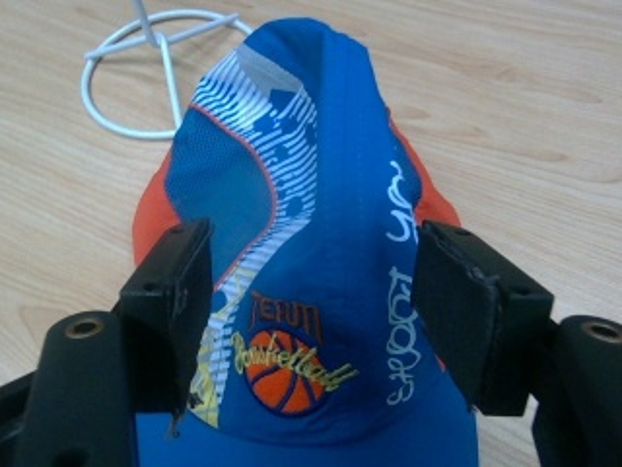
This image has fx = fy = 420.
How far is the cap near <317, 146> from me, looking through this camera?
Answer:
14.5 centimetres
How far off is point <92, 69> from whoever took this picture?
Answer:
31.0 centimetres
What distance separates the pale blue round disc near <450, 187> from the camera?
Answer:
No pale blue round disc in view
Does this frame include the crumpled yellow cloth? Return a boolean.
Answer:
False
